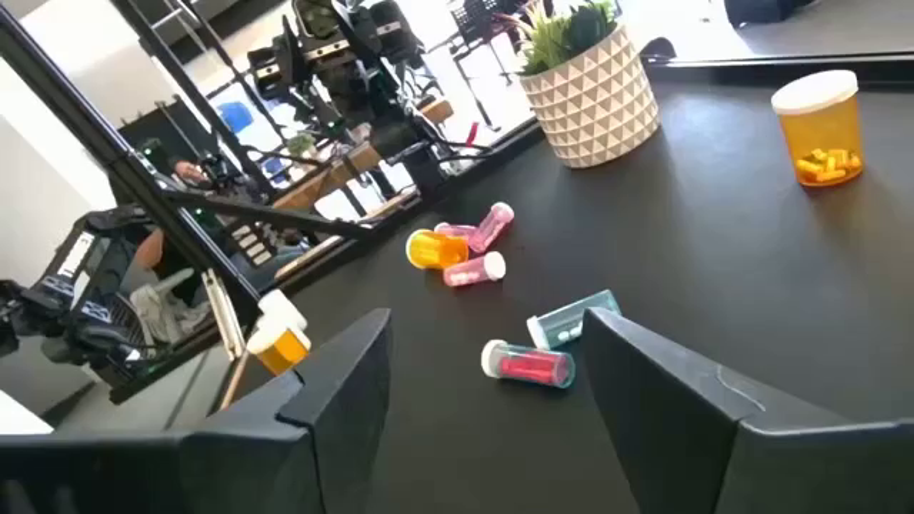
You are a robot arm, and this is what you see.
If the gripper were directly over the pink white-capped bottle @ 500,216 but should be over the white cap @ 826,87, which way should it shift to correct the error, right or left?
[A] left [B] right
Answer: B
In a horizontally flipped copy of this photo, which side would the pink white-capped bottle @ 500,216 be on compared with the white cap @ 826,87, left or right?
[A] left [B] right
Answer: B
